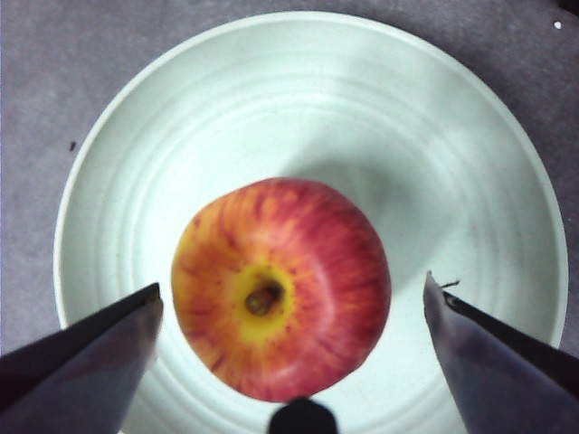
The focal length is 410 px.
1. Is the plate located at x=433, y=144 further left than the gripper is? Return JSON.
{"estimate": false}
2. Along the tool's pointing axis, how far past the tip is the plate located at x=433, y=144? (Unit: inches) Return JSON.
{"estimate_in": 2.3}
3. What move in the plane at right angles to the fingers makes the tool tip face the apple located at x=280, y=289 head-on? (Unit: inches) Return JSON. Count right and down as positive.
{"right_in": -0.2, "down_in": -0.2}
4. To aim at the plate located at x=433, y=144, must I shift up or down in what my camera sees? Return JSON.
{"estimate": "up"}
